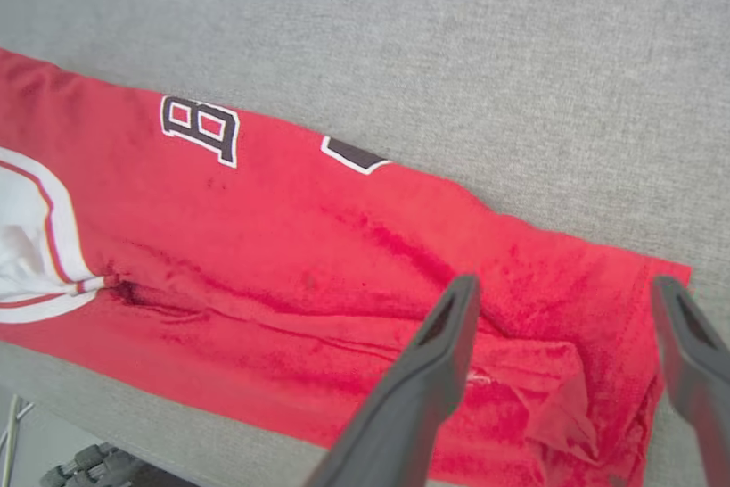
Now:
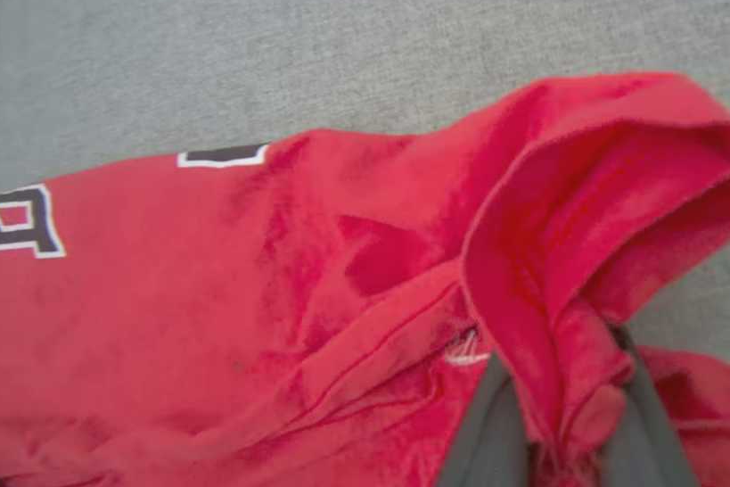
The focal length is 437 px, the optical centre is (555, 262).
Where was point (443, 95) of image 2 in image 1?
[704, 208]
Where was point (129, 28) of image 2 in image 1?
[487, 50]
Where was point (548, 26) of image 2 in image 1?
out of view
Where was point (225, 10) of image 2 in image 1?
[566, 73]
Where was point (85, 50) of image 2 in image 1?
[446, 49]
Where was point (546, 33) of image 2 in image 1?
out of view
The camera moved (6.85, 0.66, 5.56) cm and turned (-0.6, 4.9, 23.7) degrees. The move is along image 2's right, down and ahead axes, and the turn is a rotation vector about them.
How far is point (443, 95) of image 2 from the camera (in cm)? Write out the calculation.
Same point in image 1: (704, 208)
Lens distortion: small
Corrected for the turn = (704, 208) rotated by (0.6, -4.9, -23.7) degrees = (630, 158)
Shift in x = 630 - 443 = 187 px
Pixels from centre = 630 - 555 = 75 px
Depth = (focal length × move right - pixels from centre × move ahead) / shift = (437 × 6.85 - 75 × 5.56) / 187 = (2993.45 - 417) / 187 = 2576.45 / 187 = 13.8 cm
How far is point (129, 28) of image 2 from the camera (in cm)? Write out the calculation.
Same point in image 1: (487, 50)
Lens distortion: too large to triangulate
Estimated depth ≈ 15.6 cm
